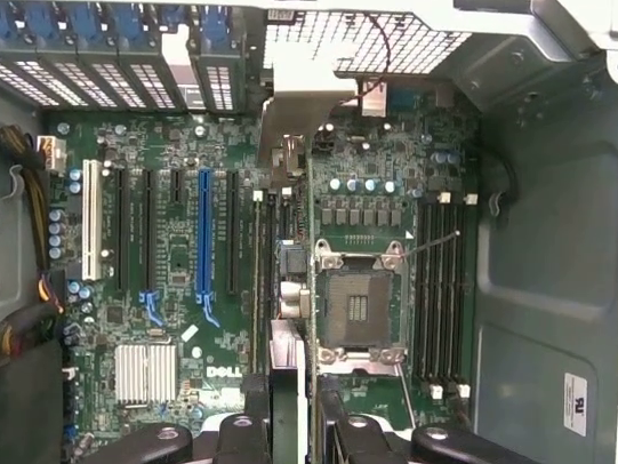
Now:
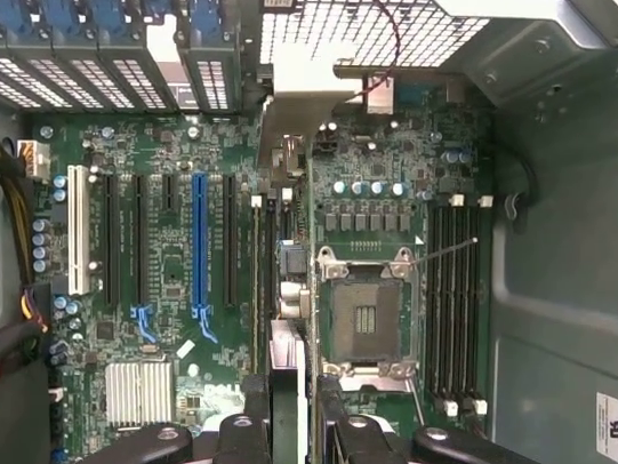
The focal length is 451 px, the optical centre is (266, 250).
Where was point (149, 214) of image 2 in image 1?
[157, 206]
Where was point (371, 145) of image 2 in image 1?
[366, 145]
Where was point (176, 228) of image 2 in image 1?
[182, 219]
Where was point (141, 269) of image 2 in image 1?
[149, 257]
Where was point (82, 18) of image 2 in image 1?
[104, 27]
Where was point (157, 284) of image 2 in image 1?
[164, 271]
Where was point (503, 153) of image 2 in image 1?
[488, 155]
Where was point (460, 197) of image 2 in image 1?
[448, 194]
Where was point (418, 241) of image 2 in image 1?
[408, 236]
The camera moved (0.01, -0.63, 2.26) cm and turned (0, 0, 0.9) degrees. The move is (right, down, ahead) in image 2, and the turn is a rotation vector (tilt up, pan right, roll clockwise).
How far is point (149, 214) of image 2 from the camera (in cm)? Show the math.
In image 1: (157, 206)
Lens distortion: small
With the camera's turn undone = (157, 206) rotated by (0, 0, -0.9) degrees = (156, 208)
Shift in x = 156 - 149 = 7 px, too small to triangulate
Estimated depth ≈ 30.9 cm
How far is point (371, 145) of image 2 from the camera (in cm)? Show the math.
In image 1: (366, 145)
Lens distortion: small
With the camera's turn undone = (366, 145) rotated by (0, 0, -0.9) degrees = (364, 143)
Shift in x = 364 - 371 = -7 px, too small to triangulate
Estimated depth ≈ 30.2 cm
